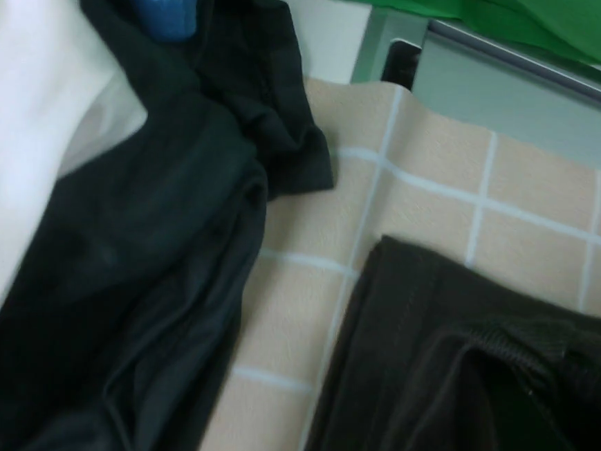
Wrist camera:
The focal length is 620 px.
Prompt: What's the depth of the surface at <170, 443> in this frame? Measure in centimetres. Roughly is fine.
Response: 19 cm.

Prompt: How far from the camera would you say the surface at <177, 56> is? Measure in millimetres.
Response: 178 mm.

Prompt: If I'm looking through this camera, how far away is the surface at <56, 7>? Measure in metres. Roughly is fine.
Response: 0.14 m.

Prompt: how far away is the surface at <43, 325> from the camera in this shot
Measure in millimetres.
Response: 163 mm.

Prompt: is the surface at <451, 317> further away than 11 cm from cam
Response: Yes.

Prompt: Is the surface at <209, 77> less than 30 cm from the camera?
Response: Yes.

